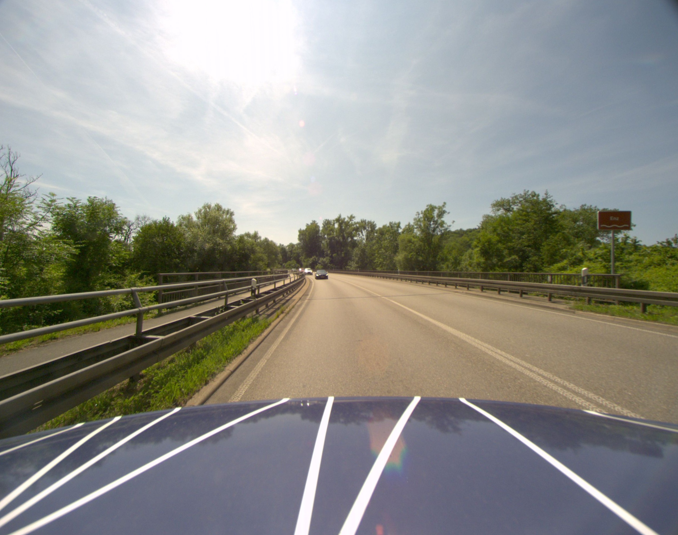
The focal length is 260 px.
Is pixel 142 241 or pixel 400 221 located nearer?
pixel 142 241

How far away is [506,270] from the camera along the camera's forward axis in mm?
26067

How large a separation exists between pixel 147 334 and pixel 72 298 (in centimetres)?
539

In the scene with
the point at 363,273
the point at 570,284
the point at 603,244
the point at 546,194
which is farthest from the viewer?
the point at 363,273

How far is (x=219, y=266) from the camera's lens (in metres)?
35.1

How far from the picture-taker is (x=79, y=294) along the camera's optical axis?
28.2 ft

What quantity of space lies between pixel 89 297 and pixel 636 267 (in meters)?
21.1

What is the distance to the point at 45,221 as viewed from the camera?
728cm

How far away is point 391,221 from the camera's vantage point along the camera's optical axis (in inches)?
2193

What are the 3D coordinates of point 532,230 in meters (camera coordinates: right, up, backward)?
(19.03, 3.64, -25.84)

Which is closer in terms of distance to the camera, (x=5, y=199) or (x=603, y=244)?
(x=5, y=199)

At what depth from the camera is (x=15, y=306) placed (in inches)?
231

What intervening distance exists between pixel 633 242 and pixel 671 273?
11.2 feet

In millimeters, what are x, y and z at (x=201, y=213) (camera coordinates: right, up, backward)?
(-22896, 8973, -41824)

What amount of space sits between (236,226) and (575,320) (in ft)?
134

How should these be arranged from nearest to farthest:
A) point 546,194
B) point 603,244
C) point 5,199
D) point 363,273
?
point 5,199 < point 603,244 < point 546,194 < point 363,273

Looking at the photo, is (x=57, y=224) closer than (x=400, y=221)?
Yes

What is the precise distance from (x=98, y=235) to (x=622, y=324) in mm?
16147

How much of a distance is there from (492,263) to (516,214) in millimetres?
7445

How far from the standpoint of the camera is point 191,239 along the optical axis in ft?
112

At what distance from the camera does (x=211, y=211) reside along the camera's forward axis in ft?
131

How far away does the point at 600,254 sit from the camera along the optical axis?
12296 mm

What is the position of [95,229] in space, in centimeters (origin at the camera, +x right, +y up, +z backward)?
(-878, 137, -894)
